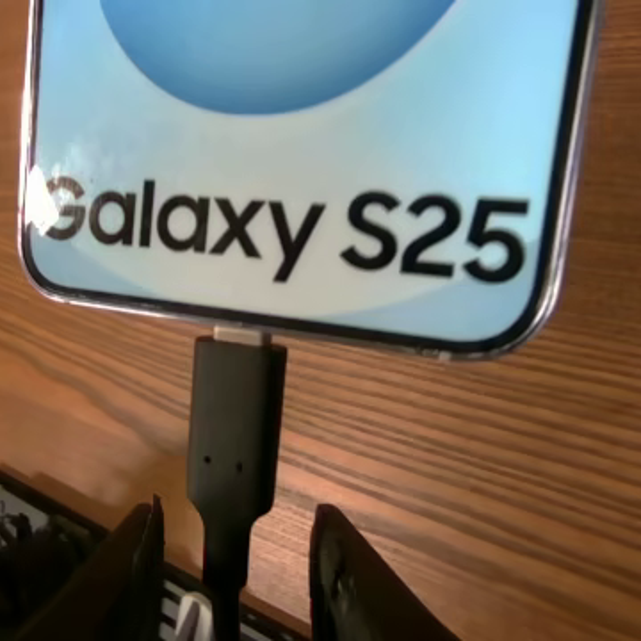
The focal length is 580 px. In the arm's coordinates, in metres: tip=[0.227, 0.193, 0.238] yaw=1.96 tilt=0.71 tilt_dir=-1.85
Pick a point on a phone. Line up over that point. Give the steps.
Phone: pixel (300, 159)
Going straight down, the gripper lands at: (235, 531)
Gap right in the image ≈ 0.021 m
Gap up in the image ≈ 0.054 m
Image right, in the arm's axes = (cos(yaw), sin(yaw)) = (cos(1.96), sin(1.96)) = (-0.379, 0.925)
Image up, in the arm's axes = (-sin(yaw), cos(yaw)) = (-0.925, -0.379)
Move = gap right × image right + gap up × image up = 0.021 × (-0.379, 0.925) + 0.054 × (-0.925, -0.379) = (-0.058, -0.001) m
New position = tip + move = (0.227, 0.193) + (-0.058, -0.001) = (0.169, 0.192) m
Length of the move = √((-0.058)² + (-0.001)²) = 0.058 m
Lined up before the move (within 0.02 m)? 0.058 ≥ 0.02, so no
